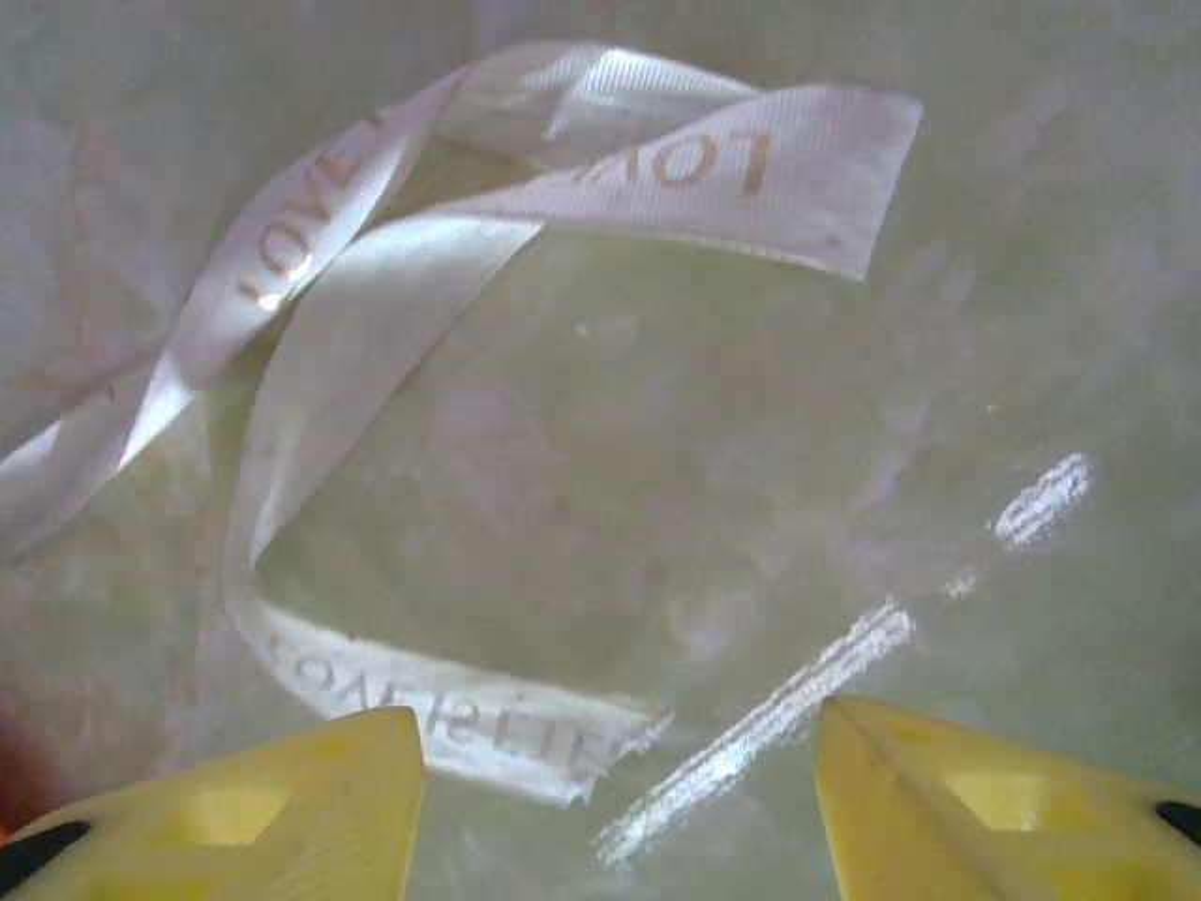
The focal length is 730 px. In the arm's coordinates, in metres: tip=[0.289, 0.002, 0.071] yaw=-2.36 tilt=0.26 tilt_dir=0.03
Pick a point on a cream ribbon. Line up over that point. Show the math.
Cream ribbon: pixel (657, 149)
Going straight down, the gripper lands at: (674, 553)
Error right in the picture ≈ 0.001 m
Error up in the picture ≈ 0.075 m
Picture right, in the arm's axes = (cos(yaw), sin(yaw)) = (cos(-2.36), sin(-2.36)) = (-0.710, -0.704)
Picture up, in the arm's axes = (-sin(yaw), cos(yaw)) = (0.704, -0.710)
Move = error right · picture right + error up · picture up = 0.001 · (-0.710, -0.704) + 0.075 · (0.704, -0.710) = (0.052, -0.054) m
Goal = tip + move = (0.289, 0.002) + (0.052, -0.054) = (0.341, -0.052) m
Length of the move = √(0.052² + (-0.054)²) = 0.075 m
Lined up to begin with (within 0.02 m)? 0.075 ≥ 0.02, so no
